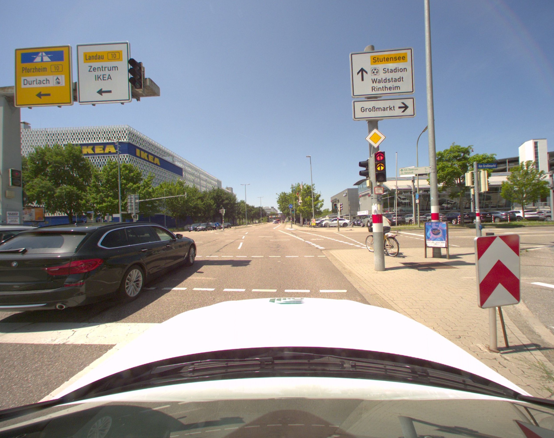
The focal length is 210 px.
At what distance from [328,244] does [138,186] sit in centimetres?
4685

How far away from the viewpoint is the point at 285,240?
46.9 feet

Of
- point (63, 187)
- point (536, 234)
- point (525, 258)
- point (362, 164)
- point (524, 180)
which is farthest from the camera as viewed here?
point (63, 187)

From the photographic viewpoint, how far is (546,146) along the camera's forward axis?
7055cm

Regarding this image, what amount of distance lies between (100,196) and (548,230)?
200 feet

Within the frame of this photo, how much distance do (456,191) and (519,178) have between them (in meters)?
9.34

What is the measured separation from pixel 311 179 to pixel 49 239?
2885 centimetres

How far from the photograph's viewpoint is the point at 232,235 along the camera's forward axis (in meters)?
20.5

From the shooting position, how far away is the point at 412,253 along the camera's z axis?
8101 mm

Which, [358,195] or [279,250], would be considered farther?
[358,195]

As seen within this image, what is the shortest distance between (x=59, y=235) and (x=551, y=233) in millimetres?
23066

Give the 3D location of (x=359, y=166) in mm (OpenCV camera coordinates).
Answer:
(2540, -1567, 6432)

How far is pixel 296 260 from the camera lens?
298 inches

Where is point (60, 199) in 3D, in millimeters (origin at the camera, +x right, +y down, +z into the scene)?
(-42062, -3714, 43179)

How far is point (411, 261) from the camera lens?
676 centimetres

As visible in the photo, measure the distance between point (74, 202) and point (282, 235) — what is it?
5877 cm

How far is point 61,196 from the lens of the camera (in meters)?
42.9

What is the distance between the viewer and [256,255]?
8875 mm

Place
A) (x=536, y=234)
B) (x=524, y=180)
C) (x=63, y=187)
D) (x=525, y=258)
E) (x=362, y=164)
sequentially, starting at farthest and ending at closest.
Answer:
(x=63, y=187) → (x=524, y=180) → (x=536, y=234) → (x=525, y=258) → (x=362, y=164)

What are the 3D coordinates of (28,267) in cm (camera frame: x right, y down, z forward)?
(-325, 63, 293)

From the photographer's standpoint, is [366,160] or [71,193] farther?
[71,193]

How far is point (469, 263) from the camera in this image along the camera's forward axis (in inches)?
247

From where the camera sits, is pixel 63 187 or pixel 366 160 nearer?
pixel 366 160
